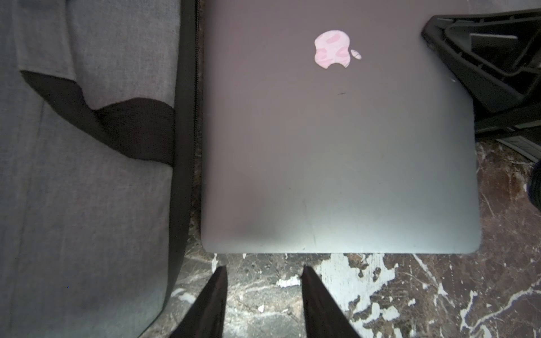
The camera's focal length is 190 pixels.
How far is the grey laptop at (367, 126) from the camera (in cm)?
14.8
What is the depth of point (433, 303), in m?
0.22
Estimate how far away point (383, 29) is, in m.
0.15
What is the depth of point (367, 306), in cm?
19.4
